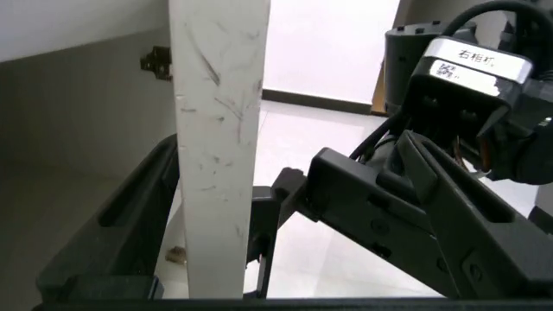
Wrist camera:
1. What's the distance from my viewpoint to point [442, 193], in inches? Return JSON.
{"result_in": 3.8}
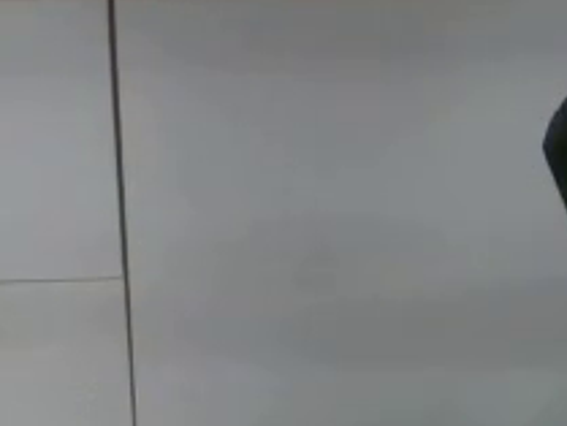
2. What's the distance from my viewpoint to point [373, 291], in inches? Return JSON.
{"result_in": 20.0}
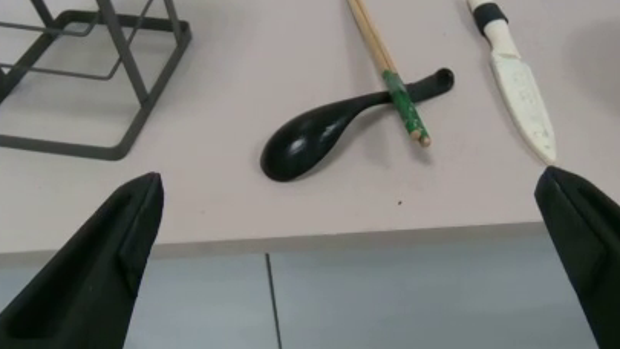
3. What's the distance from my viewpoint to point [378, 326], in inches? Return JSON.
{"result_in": 16.6}
